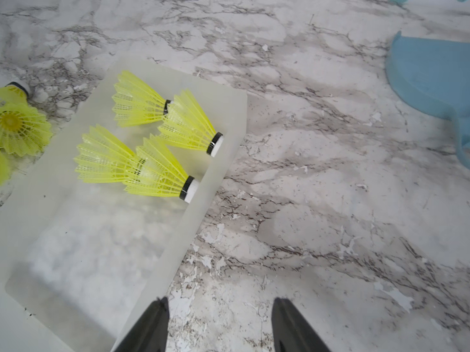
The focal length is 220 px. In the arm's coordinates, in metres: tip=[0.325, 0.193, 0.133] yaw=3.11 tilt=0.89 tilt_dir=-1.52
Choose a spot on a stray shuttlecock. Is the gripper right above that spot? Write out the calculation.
Stray shuttlecock: pixel (104, 158)
Spot straight below the gripper: (228, 304)
Error right in the picture: about -0.121 m
Error up in the picture: about 0.123 m
Picture right, in the arm's axes = (cos(yaw), sin(yaw)) = (cos(3.11), sin(3.11)) = (-1.000, 0.032)
Picture up, in the arm's axes = (-sin(yaw), cos(yaw)) = (-0.032, -1.000)
Move = error right * picture right + error up * picture up = -0.121 * (-1.000, 0.032) + 0.123 * (-0.032, -1.000) = (0.117, -0.127) m
Goal = tip + move = (0.325, 0.193) + (0.117, -0.127) = (0.442, 0.066) m
Distance to move = sqrt(0.117^2 + (-0.127)^2) = 0.173 m
Lined up (within 0.02 m)? 0.173 >= 0.02, so no
